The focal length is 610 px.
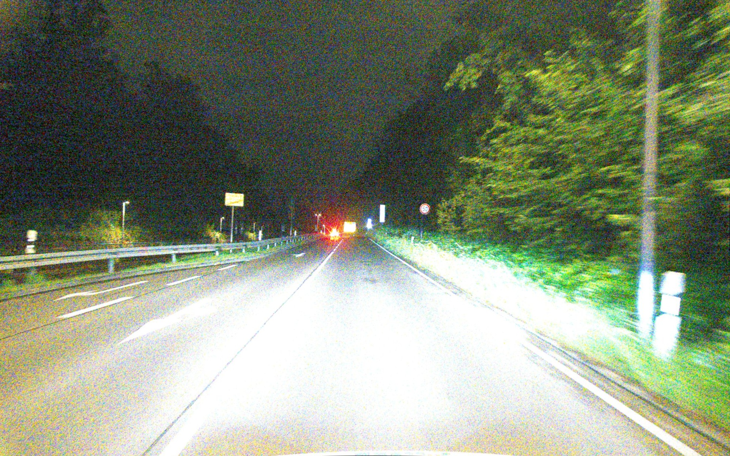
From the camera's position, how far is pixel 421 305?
486 inches

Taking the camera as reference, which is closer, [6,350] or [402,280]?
[6,350]

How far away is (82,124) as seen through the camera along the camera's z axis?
6023 cm

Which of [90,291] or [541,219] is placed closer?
[541,219]

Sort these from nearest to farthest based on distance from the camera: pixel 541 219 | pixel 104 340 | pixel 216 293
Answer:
pixel 104 340
pixel 541 219
pixel 216 293

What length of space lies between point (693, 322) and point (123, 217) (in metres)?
51.7

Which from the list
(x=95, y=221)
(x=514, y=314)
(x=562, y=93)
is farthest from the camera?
(x=95, y=221)

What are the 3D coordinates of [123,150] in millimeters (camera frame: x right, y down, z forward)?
(-25676, -7306, 63689)

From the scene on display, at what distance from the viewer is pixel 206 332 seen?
892 cm

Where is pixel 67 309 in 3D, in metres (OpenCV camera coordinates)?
(-5.85, 1.57, 11.81)

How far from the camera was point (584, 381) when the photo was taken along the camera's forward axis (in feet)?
20.7

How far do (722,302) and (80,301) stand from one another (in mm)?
11863

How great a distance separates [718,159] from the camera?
8.52 m

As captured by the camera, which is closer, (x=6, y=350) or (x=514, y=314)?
(x=6, y=350)

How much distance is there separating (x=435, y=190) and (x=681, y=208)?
1211 inches

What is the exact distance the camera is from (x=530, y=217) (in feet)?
45.4

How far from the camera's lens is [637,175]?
37.0ft

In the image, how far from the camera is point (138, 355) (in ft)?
24.2

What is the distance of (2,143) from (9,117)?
621 centimetres

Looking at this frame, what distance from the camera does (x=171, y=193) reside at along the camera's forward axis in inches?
2704

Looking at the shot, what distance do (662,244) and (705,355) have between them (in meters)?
3.85

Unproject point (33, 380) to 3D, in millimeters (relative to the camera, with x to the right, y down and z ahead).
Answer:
(-3418, 1503, 6215)

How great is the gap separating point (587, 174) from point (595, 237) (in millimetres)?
1176
